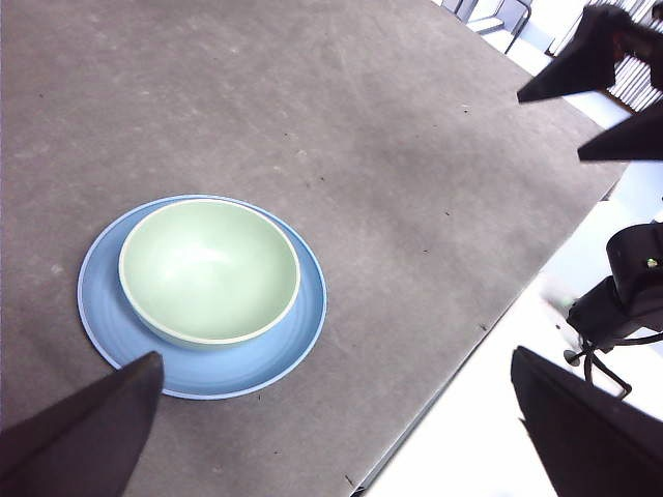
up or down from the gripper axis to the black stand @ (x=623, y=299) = Down
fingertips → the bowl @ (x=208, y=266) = 33 cm
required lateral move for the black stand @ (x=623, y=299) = Right
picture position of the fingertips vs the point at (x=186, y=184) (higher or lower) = Lower
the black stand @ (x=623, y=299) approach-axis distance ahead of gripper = 32 cm
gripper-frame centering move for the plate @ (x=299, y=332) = Left by 4 cm, then down by 14 cm
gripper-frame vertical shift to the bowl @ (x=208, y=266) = Down by 10 cm
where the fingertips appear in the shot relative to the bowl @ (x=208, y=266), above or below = Below
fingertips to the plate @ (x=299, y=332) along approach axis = 26 cm
